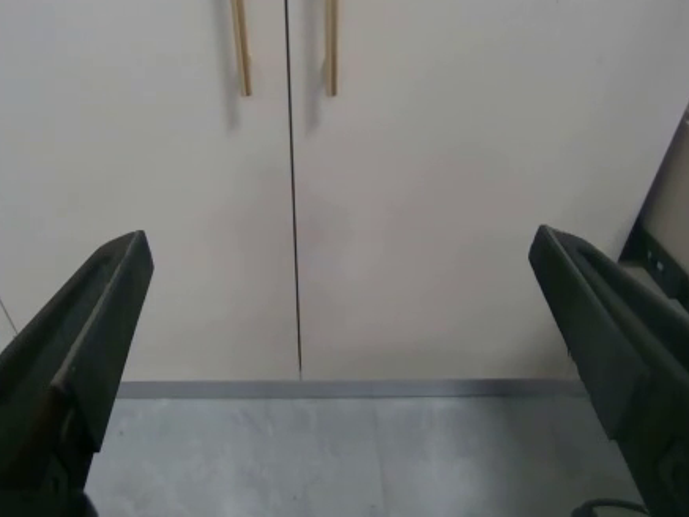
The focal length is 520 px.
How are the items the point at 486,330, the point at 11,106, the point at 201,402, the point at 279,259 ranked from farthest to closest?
1. the point at 201,402
2. the point at 486,330
3. the point at 279,259
4. the point at 11,106

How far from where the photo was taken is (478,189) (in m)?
0.547

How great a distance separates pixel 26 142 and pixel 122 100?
0.362 ft

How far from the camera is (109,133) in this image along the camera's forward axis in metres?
0.478

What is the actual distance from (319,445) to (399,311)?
272 millimetres

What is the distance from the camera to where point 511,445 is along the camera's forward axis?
78.7 cm

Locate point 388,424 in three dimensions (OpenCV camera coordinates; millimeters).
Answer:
(67, 258, 807)

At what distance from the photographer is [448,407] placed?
833 mm

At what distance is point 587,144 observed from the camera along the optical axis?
0.521 metres

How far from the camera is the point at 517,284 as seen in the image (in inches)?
24.94

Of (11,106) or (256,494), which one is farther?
(256,494)

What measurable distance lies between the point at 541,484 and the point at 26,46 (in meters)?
0.810

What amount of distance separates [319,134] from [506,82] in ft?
0.573

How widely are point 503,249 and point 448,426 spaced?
0.340 meters

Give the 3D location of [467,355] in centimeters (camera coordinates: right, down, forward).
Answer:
(16.5, 13.1, 71.3)

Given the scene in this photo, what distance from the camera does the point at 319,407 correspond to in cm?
82.9

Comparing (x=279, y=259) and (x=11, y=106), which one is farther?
(x=279, y=259)

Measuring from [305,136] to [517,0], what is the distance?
211 millimetres

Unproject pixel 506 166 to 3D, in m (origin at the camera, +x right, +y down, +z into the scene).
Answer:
(0.161, -0.092, 0.531)

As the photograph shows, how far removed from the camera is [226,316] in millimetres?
641

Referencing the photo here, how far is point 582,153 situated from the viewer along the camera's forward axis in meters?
0.527

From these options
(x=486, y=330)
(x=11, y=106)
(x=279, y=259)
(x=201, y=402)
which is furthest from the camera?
(x=201, y=402)

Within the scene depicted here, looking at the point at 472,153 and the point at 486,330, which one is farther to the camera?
the point at 486,330
